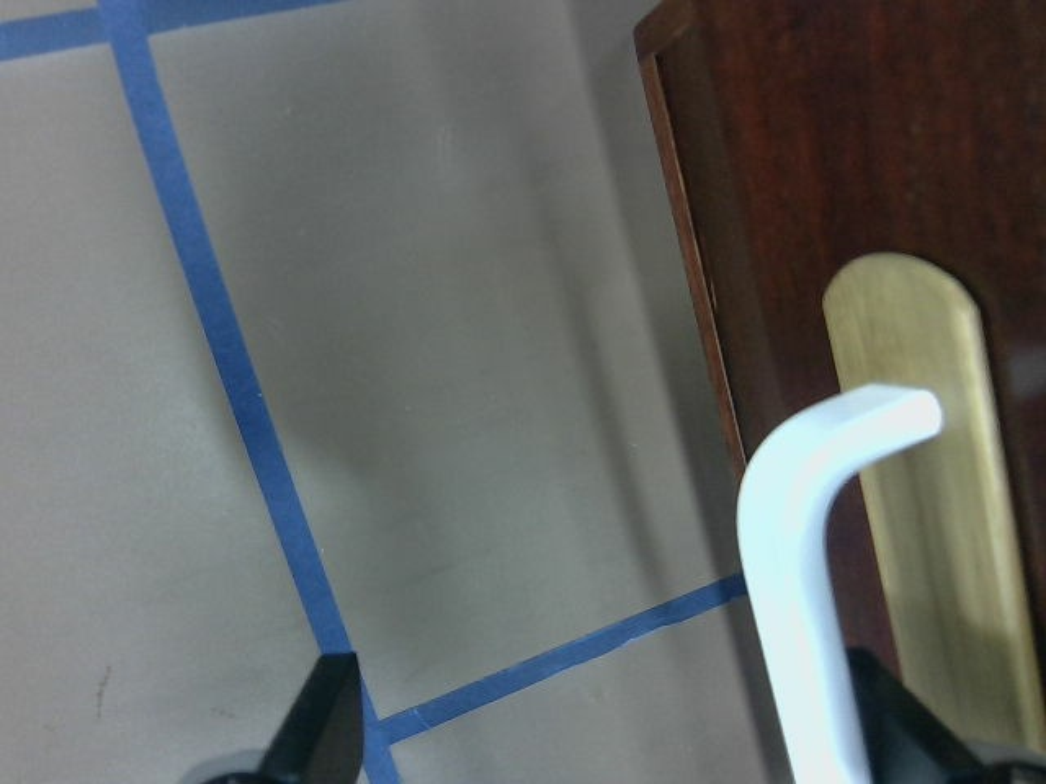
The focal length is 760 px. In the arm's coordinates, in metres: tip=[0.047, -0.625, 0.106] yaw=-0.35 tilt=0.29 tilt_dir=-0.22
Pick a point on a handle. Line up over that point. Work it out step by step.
Handle: at (801, 572)
Spot straight below the gripper: (475, 537)
Error right in the picture ≈ 0.027 m
Error up in the picture ≈ 0.029 m (as if seen from straight overhead; perspective puts the point's pixel below the landing spot)
Picture right, in the arm's axes = (cos(yaw), sin(yaw)) = (cos(-0.35), sin(-0.35)) = (0.939, -0.343)
Picture up, in the arm's axes = (-sin(yaw), cos(yaw)) = (0.343, 0.939)
Move = error right × picture right + error up × picture up = 0.027 × (0.939, -0.343) + 0.029 × (0.343, 0.939) = (0.035, 0.018) m
Goal = tip + move = (0.047, -0.625) + (0.035, 0.018) = (0.082, -0.607) m
Distance to move = √(0.035² + 0.018²) = 0.039 m
Lined up before moving (within 0.02 m)? 0.039 ≥ 0.02, so no
